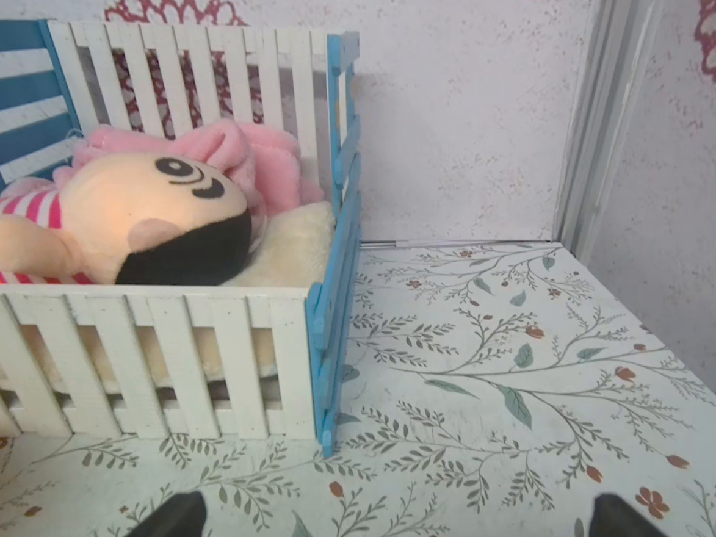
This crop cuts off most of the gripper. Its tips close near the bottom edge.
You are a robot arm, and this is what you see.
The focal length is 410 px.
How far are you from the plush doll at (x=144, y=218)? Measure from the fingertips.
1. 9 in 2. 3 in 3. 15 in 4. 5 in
1
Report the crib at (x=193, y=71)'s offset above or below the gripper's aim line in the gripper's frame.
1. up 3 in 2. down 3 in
1
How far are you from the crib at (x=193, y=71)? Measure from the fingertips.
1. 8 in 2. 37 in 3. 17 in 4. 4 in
3
